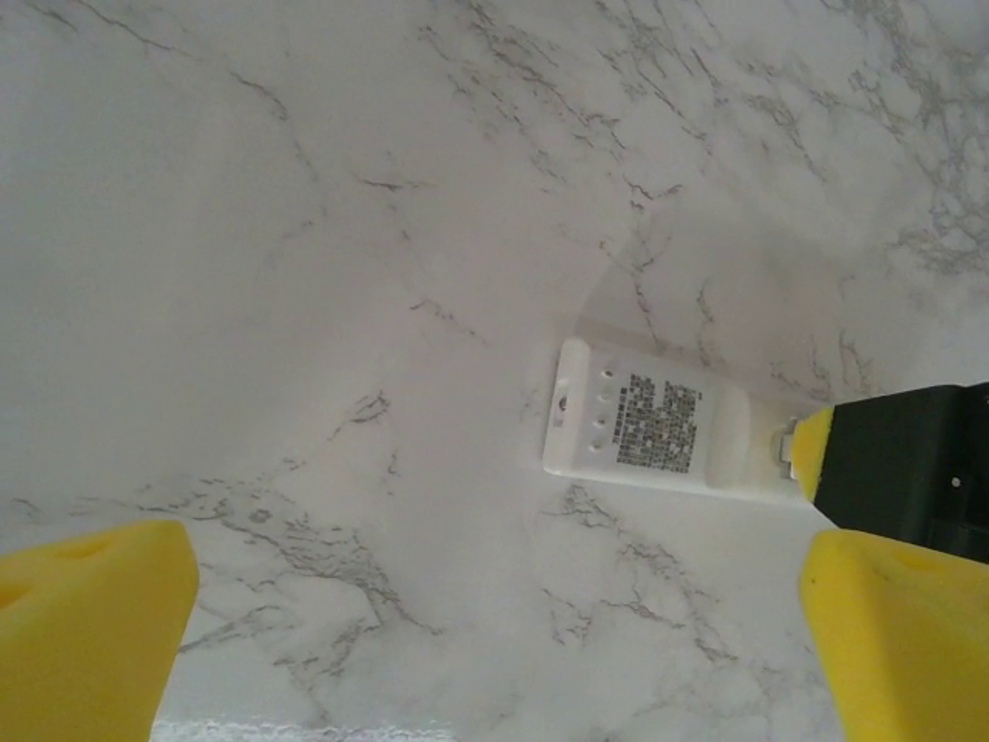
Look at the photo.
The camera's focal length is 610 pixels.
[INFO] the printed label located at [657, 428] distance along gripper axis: 115 mm
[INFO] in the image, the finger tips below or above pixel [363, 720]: Above
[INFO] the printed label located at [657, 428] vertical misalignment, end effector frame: Down by 56 mm
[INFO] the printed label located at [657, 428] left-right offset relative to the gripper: Right by 57 mm
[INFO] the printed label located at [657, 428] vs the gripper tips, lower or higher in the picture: Higher
